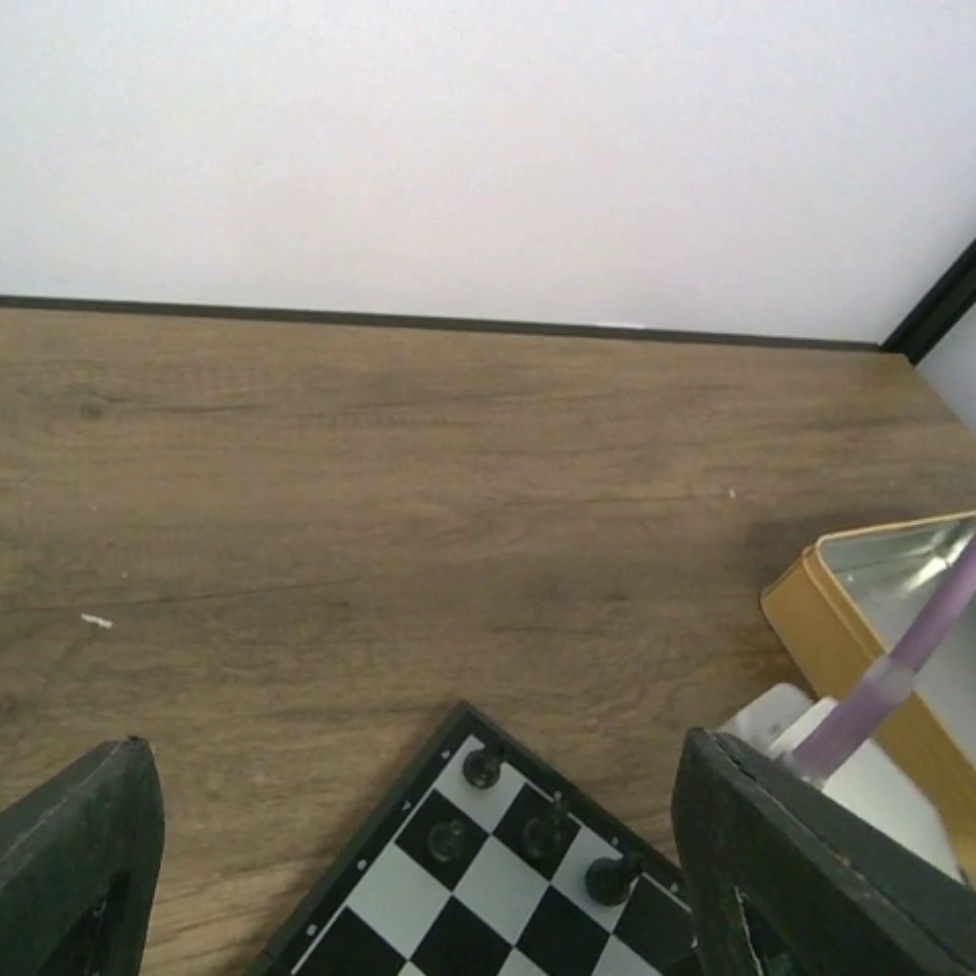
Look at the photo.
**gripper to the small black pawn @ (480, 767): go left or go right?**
right

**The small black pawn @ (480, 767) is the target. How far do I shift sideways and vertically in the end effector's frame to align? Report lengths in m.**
right by 0.029 meters, then down by 0.189 meters

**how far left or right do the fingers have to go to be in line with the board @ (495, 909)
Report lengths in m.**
right by 0.033 meters

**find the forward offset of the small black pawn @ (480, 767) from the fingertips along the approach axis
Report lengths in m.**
0.200 meters

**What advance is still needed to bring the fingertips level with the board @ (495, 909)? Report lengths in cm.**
15.4 centimeters

